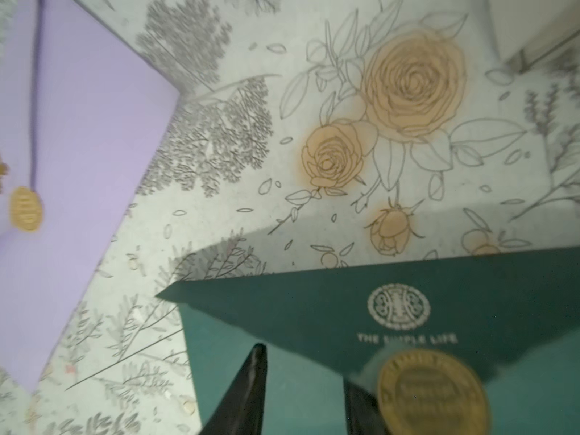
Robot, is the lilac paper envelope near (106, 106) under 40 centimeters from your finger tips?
yep
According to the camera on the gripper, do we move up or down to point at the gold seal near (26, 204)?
up
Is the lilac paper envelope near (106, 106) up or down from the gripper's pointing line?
up
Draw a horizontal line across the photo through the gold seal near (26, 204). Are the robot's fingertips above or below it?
below
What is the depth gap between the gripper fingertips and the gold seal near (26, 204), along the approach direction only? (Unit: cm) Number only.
7.2
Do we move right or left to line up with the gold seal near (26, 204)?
left
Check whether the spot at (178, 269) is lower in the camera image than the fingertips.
nope
